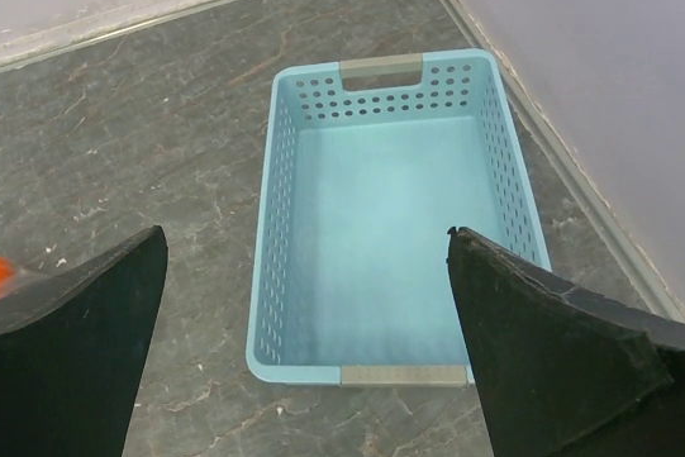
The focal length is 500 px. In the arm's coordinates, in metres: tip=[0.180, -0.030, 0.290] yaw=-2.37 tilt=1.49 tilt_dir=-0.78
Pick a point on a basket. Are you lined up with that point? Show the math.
Basket: pixel (371, 170)
Spot straight below the gripper: (366, 380)
Error right in the picture ≈ 0.010 m
Error up in the picture ≈ 0.219 m
Picture right, in the arm's axes = (cos(yaw), sin(yaw)) = (cos(-2.37), sin(-2.37)) = (-0.717, -0.697)
Picture up, in the arm's axes = (-sin(yaw), cos(yaw)) = (0.697, -0.717)
Move = error right * picture right + error up * picture up = 0.010 * (-0.717, -0.697) + 0.219 * (0.697, -0.717) = (0.145, -0.164) m
Goal = tip + move = (0.180, -0.030) + (0.145, -0.164) = (0.325, -0.194) m
Length of the move = sqrt(0.145^2 + (-0.164)^2) = 0.219 m
Lined up (within 0.02 m)? 0.219 >= 0.02, so no
